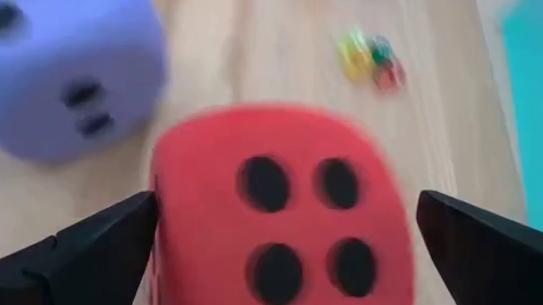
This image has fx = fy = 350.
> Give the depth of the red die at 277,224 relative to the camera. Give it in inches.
roughly 3.9in
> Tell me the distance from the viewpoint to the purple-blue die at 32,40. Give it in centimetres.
roughly 11.4cm
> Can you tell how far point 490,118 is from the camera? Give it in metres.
roughly 0.261m
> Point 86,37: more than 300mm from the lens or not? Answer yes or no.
no
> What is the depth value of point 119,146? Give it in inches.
roughly 7.4in
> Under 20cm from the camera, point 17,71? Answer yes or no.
yes
